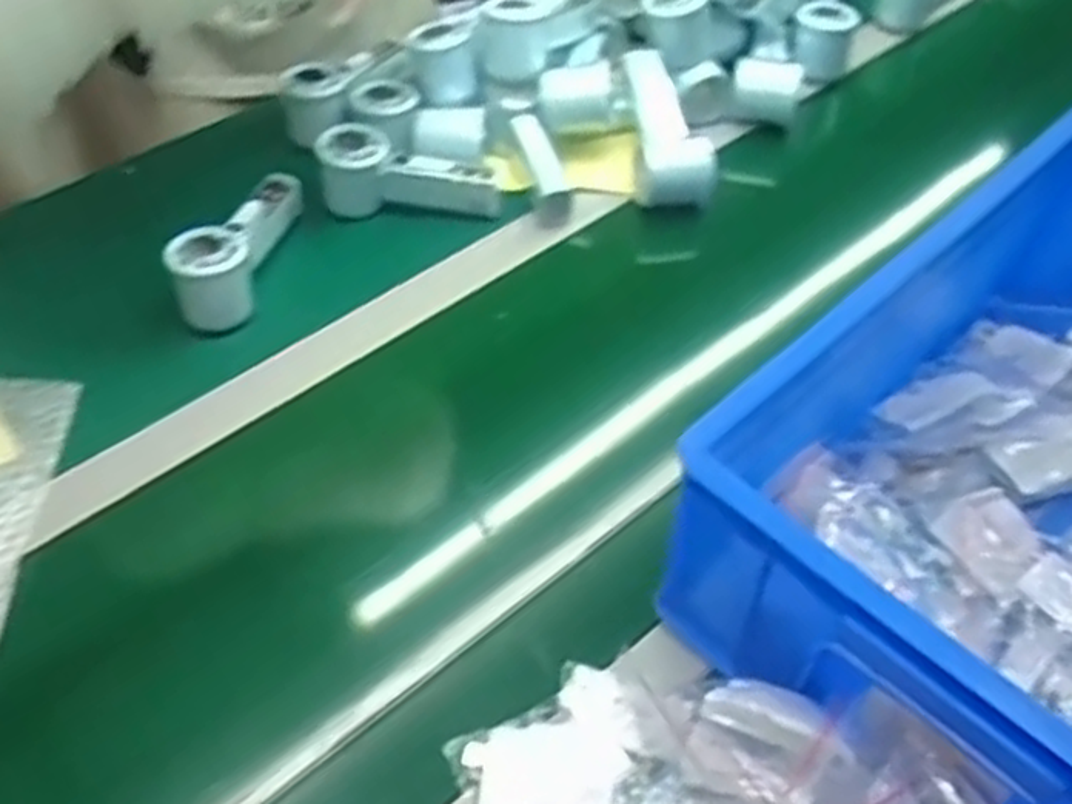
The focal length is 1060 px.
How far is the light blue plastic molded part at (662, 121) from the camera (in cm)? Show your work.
Opposite edges: (654, 49), (672, 205)
True size ~ 13.6 cm
Size in pixels = sqrt((672 - 654)**2 + (205 - 49)**2) = 157 px
Distance = focal length * true size / size in pixels = 1060 * 13.6 / 157 = 91.8 cm
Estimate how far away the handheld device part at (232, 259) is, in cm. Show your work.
Opposite edges: (174, 293), (303, 207)
True size ~ 12.2 cm
Size in pixels = sqrt((303 - 174)**2 + (293 - 207)**2) = 155 px
Distance = focal length * true size / size in pixels = 1060 * 12.2 / 155 = 83.4 cm
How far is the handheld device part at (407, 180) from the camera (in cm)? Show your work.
Opposite edges: (320, 178), (493, 178)
True size ~ 14.6 cm
Size in pixels = 493 - 320 = 173 px
Distance = focal length * true size / size in pixels = 1060 * 14.6 / 173 = 89.5 cm
